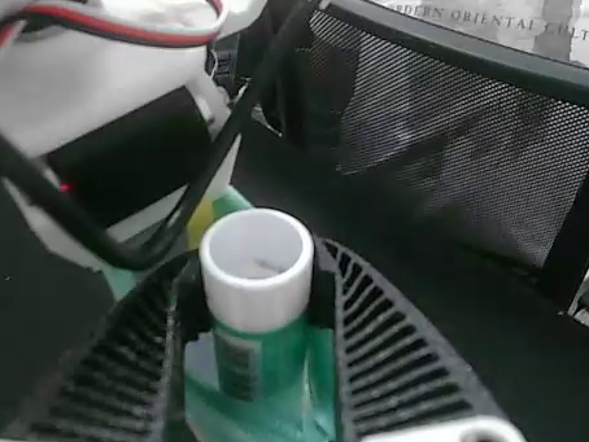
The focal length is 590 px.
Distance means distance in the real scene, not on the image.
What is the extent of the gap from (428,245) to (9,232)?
1.128 feet

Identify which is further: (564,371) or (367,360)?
(564,371)

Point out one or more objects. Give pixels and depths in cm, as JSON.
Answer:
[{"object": "white-capped green glue stick", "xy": [256, 257], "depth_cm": 13.2}]

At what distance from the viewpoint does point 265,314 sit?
0.382ft

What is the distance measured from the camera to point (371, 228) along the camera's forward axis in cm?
53.2

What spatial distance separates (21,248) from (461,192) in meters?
0.46

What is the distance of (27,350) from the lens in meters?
0.37

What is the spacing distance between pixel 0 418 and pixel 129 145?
24.1 cm

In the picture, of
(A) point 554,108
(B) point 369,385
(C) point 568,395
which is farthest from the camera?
(A) point 554,108

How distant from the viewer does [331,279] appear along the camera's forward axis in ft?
0.40

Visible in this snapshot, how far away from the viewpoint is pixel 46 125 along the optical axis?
0.464ft

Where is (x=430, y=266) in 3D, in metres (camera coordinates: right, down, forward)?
(0.114, 0.038, 0.497)

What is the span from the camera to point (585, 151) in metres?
0.55

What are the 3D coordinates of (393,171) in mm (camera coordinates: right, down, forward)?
(123, -61, 725)

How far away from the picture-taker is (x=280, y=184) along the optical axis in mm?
573

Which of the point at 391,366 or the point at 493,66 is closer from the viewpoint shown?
the point at 391,366

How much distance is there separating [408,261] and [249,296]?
0.40 m

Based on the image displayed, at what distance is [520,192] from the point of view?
0.62 m
